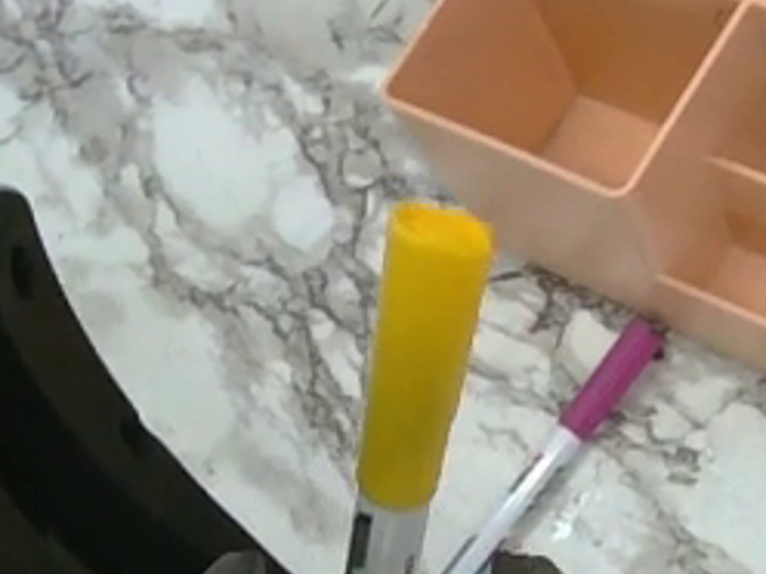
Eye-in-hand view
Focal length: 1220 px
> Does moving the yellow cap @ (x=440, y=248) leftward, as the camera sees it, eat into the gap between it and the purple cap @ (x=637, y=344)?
No.
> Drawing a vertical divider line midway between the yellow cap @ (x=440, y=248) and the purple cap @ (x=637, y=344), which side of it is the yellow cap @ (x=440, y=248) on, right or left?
Left.
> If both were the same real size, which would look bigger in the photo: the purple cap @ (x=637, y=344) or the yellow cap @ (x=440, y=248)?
The yellow cap.
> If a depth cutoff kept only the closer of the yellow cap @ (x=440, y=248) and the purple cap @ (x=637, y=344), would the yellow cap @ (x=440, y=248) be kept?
Yes.
